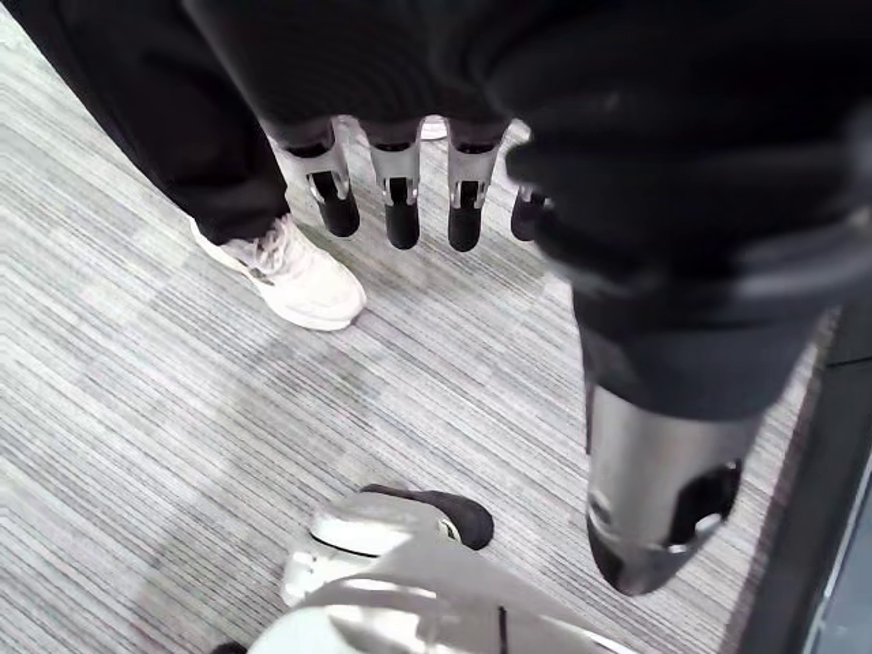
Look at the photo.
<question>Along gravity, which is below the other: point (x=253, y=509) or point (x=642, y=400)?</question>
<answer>Point (x=253, y=509)</answer>
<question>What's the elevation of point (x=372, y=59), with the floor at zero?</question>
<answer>About 529 mm</answer>
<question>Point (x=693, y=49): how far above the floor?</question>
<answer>About 554 mm</answer>
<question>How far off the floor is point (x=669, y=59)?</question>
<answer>About 553 mm</answer>
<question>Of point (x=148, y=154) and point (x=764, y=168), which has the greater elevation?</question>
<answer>Point (x=764, y=168)</answer>
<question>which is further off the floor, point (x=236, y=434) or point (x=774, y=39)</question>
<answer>Point (x=774, y=39)</answer>
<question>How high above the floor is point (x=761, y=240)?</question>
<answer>About 543 mm</answer>
